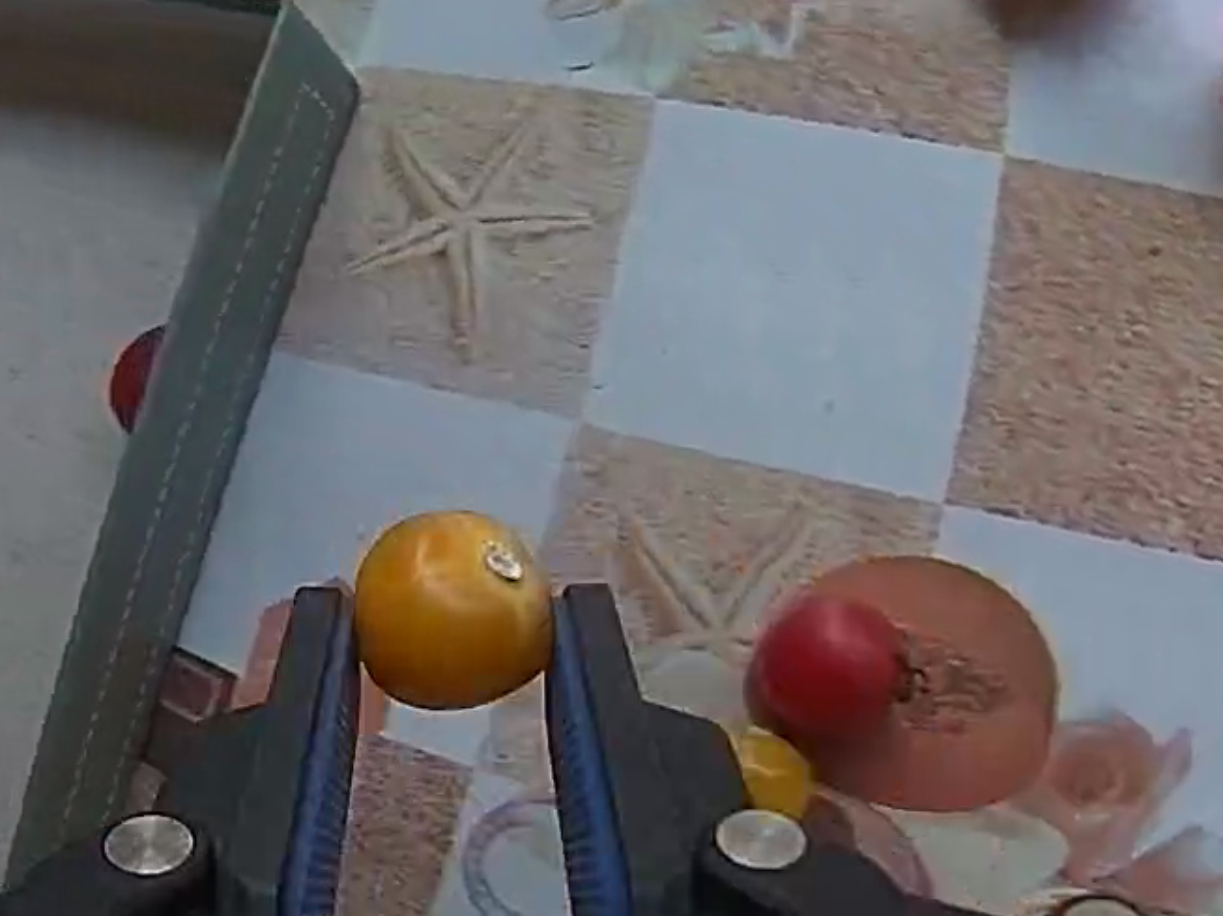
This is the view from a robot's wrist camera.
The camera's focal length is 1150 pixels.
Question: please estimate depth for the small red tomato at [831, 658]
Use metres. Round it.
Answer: 0.16

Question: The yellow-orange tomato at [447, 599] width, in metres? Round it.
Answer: 0.02

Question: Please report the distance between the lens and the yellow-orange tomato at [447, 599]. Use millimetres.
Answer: 112

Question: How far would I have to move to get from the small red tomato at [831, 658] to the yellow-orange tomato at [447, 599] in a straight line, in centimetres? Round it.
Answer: 8

